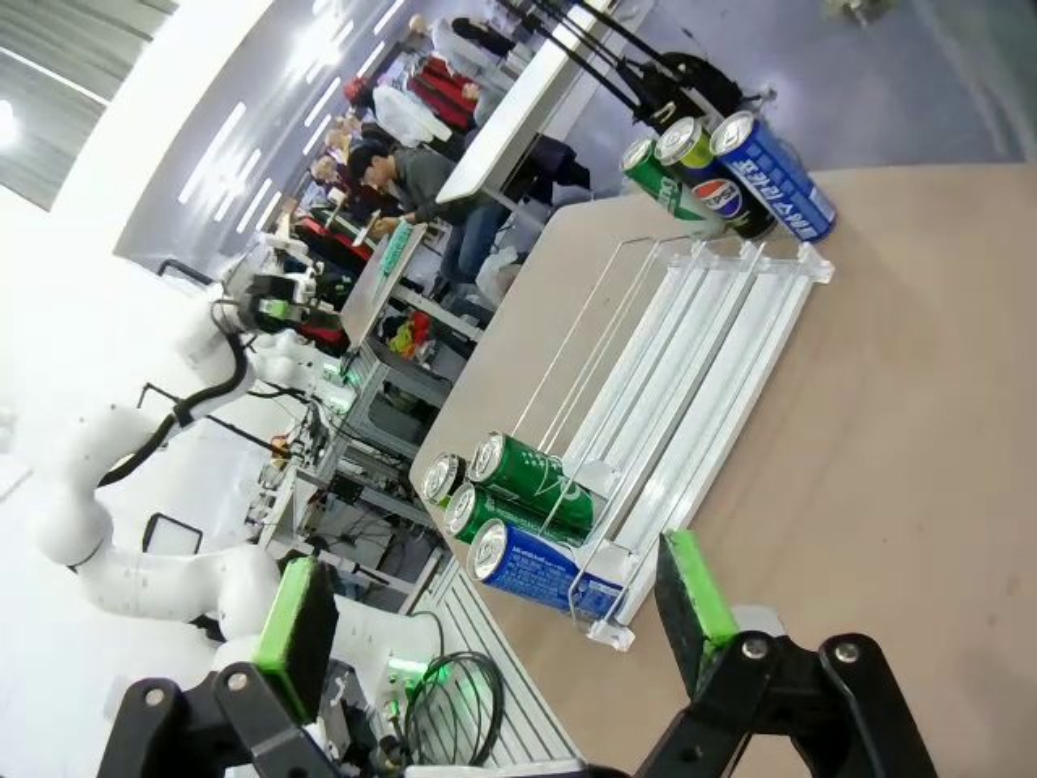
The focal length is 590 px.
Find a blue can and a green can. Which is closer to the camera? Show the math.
Blue can: pixel (742, 145), depth ≈ 42.9 cm
Green can: pixel (516, 470), depth ≈ 50.7 cm
Depths: 42.9 < 50.7
Closer to the camera: blue can
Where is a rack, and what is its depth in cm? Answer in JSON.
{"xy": [645, 425], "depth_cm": 57.7}
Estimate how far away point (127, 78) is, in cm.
295.8
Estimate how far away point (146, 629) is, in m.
2.674
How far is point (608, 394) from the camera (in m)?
0.655
